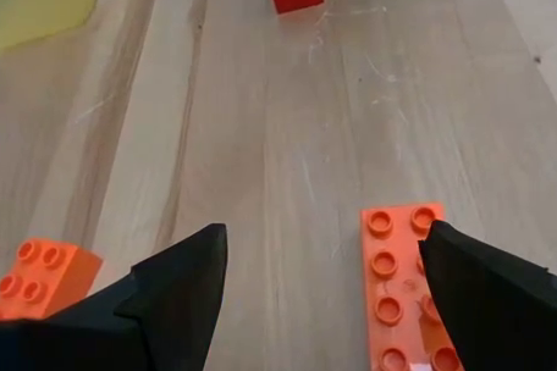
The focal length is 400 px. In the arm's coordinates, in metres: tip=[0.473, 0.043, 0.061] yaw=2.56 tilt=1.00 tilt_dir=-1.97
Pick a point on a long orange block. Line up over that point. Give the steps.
Long orange block: pixel (400, 302)
Going straight down, the gripper lands at: (360, 300)
Error right in the picture ≈ 0.016 m
Error up in the picture ≈ -0.008 m
Picture right, in the arm's axes = (cos(yaw), sin(yaw)) = (cos(2.56), sin(2.56)) = (-0.836, 0.549)
Picture up, in the arm's axes = (-sin(yaw), cos(yaw)) = (-0.549, -0.836)
Move = error right × picture right + error up × picture up = 0.016 × (-0.836, 0.549) + (-0.008) × (-0.549, -0.836) = (-0.009, 0.015) m
New position = tip + move = (0.473, 0.043) + (-0.009, 0.015) = (0.464, 0.058) m
Distance to move = √((-0.009)² + 0.015²) = 0.017 m
Lined up before the move (within 0.02 m)? 0.017 < 0.02, so yes
